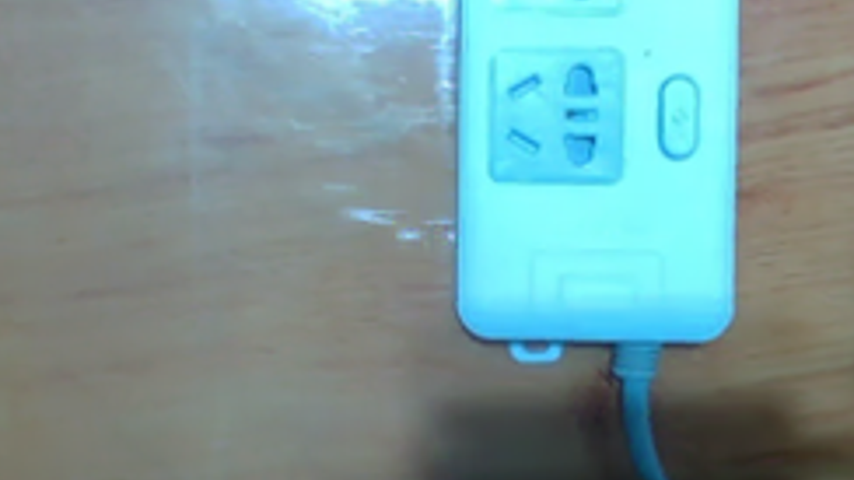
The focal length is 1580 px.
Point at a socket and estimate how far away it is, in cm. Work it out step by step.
Location: (558, 89)
Edge pixels: (491, 117), (621, 117)
Size in the image = 621 - 491 = 130 px
Real size ≈ 3.2 cm
Depth = focal length · real size / size in the image = 1580 · 3.2 / 130 = 38.9 cm
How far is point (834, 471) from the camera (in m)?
0.431
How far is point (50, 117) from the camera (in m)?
0.426
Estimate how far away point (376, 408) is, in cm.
43.0
